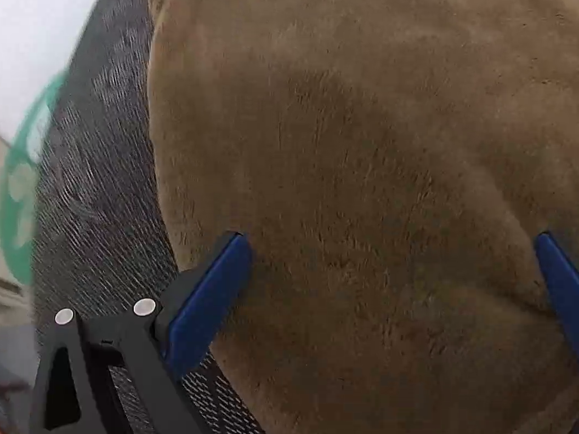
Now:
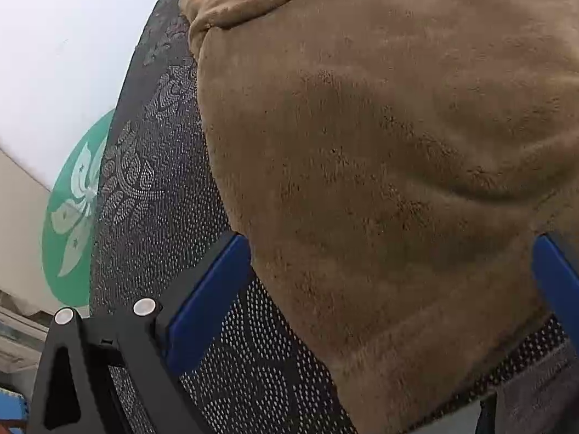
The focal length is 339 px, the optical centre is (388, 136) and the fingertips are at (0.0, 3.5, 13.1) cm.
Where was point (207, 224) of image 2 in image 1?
[158, 261]
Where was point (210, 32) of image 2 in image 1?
out of view
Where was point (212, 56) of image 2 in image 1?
[173, 24]
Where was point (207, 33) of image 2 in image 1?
out of view
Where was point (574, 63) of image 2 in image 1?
out of view
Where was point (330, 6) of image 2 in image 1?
out of view
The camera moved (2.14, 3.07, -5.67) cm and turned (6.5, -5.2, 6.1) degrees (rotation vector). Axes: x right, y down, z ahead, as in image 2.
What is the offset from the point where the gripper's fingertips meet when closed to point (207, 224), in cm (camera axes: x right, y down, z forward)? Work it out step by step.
Match in image 1: (158, 261)
Lens distortion: too large to triangulate
Estimated depth ≈ 17.1 cm
Right of the camera ≈ -10.5 cm
Down from the camera ≈ 5.1 cm
Offset = (right, down, depth) − fingertips = (-10.5, 5.1, 17.1) − (0.0, 3.5, 13.1) = (-10.5, 1.6, 4.0) cm
Is that point where the fingertips would close? no
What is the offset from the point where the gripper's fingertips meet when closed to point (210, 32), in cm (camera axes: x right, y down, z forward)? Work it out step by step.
Match in image 1: out of view, so can't triangulate
Estimated depth ≈ 27.6 cm
Right of the camera ≈ -16.8 cm
Down from the camera ≈ -9.8 cm
Offset = (right, down, depth) − fingertips = (-16.8, -9.8, 27.6) − (0.0, 3.5, 13.1) = (-16.8, -13.3, 14.5) cm
Is that point where the fingertips would close? no
